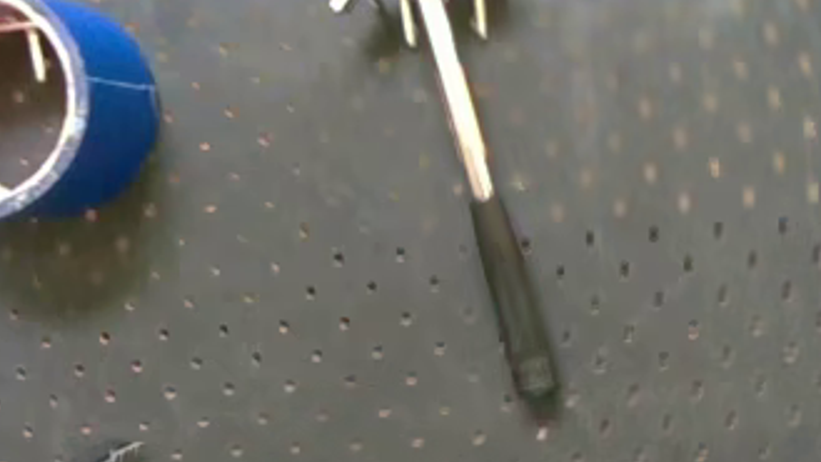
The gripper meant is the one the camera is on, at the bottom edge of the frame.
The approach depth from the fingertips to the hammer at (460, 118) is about 23.3 centimetres.
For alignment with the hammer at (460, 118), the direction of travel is left.
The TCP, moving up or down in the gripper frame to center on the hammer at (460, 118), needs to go 5.4 centimetres down.
